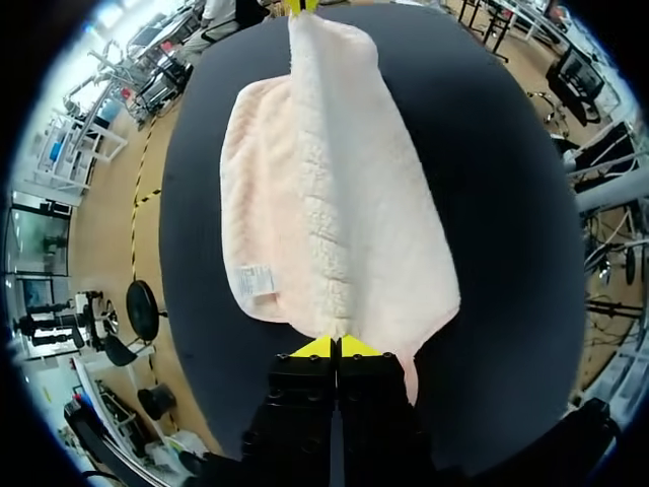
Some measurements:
Pixel x=239, y=125 appears at a camera distance of 224 mm.
Taking depth into account, pixel x=239, y=125 and pixel x=271, y=240 are 162 mm apart.
The camera depth at pixel x=280, y=393 is 67 mm.
A string stretched from pixel x=377, y=365 to pixel x=276, y=143 would measure 235 mm.
Between pixel x=447, y=170 and pixel x=167, y=279, the distance is 387 mm.
In camera coordinates, pixel x=271, y=240 has a depth of 217 mm.
The estimated depth of pixel x=167, y=279 from the camera is 237 mm.
